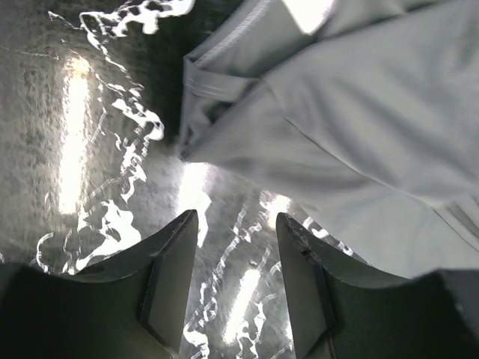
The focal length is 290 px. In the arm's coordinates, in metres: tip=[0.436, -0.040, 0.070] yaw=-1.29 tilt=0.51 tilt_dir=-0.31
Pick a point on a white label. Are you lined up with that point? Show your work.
White label: at (310, 14)
Going straight down, the gripper lands at: (213, 176)
Gap right in the image ≈ 0.058 m
Gap up in the image ≈ 0.098 m
Image right, in the arm's axes = (cos(yaw), sin(yaw)) = (cos(-1.29), sin(-1.29)) = (0.277, -0.961)
Image up, in the arm's axes = (-sin(yaw), cos(yaw)) = (0.961, 0.277)
Move = gap right × image right + gap up × image up = 0.058 × (0.277, -0.961) + 0.098 × (0.961, 0.277) = (0.110, -0.029) m
Target = tip + move = (0.436, -0.040) + (0.110, -0.029) = (0.546, -0.069) m
Distance to move = √(0.110² + (-0.029)²) = 0.114 m
Lined up (within 0.02 m)? 0.114 ≥ 0.02, so no
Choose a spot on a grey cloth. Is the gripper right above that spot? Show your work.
Grey cloth: at (352, 119)
Going straight down, the gripper lands at: (213, 176)
Gap right in the image ≈ 0.100 m
Gap up in the image ≈ 0.034 m
Image right, in the arm's axes = (cos(yaw), sin(yaw)) = (cos(-1.29), sin(-1.29)) = (0.277, -0.961)
Image up, in the arm's axes = (-sin(yaw), cos(yaw)) = (0.961, 0.277)
Move = gap right × image right + gap up × image up = 0.100 × (0.277, -0.961) + 0.034 × (0.961, 0.277) = (0.060, -0.087) m
Target = tip + move = (0.436, -0.040) + (0.060, -0.087) = (0.496, -0.127) m
Distance to move = √(0.060² + (-0.087)²) = 0.106 m
Lined up (within 0.02 m)? 0.106 ≥ 0.02, so no
